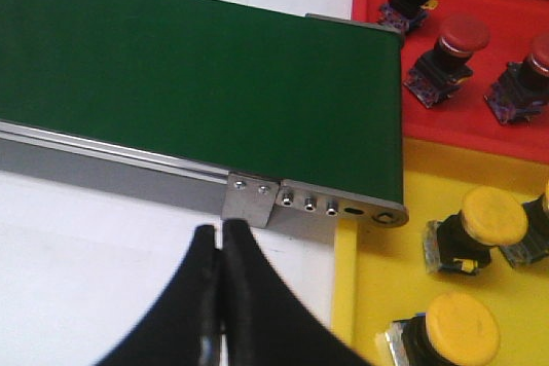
whats the distance to the yellow tray at 382,284 from the gripper fingers
A rough figure will do. Tell me briefly.
I'd put it at 11 inches.
Gripper-frame vertical error to the yellow button at 461,326? A rough figure will do. Tell me briefly.
Nudge it 5 inches down.
How far does the TCP still need to travel forward to reach the level of the yellow button at 461,326? A rough figure will do. Tell me briefly.
4 inches or so.
How far must the arm move sideways so the gripper is aligned with the yellow button at 461,326? A rough figure will do. Tell me briefly.
From here, 5 inches right.
